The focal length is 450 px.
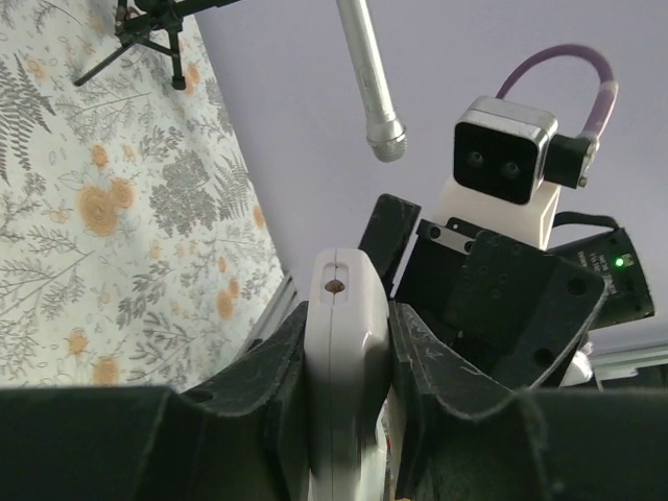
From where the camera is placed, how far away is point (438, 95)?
700 millimetres

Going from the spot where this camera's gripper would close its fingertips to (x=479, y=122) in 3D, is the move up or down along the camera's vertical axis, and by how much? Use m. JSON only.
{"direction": "up", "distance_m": 0.079}

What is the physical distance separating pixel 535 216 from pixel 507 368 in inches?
3.20

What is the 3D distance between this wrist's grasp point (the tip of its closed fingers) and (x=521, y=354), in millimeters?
76

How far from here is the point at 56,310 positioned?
0.347 metres

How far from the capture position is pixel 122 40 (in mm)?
478

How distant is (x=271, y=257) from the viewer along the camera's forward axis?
30.88 inches

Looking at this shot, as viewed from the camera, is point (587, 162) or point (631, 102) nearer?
point (587, 162)

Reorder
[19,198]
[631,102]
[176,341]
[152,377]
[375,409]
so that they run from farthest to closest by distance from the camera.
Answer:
[631,102]
[176,341]
[152,377]
[19,198]
[375,409]

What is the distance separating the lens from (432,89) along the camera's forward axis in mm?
698

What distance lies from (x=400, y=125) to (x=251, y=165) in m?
0.336

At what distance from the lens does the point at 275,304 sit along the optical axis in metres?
0.750

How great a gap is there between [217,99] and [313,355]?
2.240 feet

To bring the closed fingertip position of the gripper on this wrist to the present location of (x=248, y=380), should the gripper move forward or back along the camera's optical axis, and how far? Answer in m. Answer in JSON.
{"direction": "back", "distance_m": 0.067}

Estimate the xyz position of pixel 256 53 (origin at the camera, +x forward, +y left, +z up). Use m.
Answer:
(0.717, 0.121, 0.310)

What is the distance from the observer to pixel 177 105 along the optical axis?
587 millimetres

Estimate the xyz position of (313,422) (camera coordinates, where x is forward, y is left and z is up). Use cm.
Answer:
(10.2, 0.4, -3.9)

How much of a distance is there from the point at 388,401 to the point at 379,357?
23mm

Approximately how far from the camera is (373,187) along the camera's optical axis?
76.7 centimetres

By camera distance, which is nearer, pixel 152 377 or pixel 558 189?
pixel 558 189

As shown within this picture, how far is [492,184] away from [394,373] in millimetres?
142

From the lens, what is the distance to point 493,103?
208mm

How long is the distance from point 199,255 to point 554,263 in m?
0.454

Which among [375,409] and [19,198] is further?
[19,198]

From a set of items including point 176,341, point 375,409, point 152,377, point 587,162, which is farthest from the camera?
point 176,341

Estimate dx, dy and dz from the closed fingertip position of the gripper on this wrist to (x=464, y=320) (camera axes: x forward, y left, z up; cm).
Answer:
(6.2, -5.5, -1.3)

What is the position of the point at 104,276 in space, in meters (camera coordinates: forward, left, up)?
(0.402, 0.198, -0.022)
